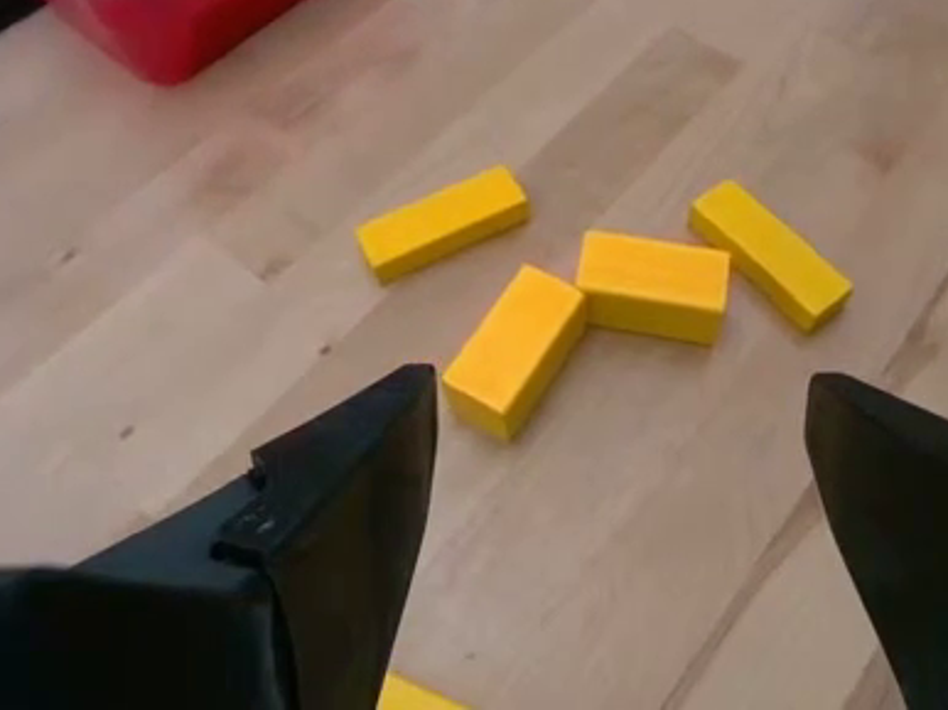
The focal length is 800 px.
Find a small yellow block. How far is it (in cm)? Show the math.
Location: (652, 281)
Endpoints: (579, 275), (726, 299)
Apparent span = √((726 − 579)² + (299 − 275)²) = 149 px
Real span ≈ 5.9 cm
Distance = focal length × real span ÷ apparent span = 800 × 5.9 ÷ 149 = 31.7 cm
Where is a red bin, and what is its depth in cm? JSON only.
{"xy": [165, 23], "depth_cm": 39.6}
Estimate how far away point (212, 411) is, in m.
0.33
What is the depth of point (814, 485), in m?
0.30
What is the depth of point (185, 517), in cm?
6.7
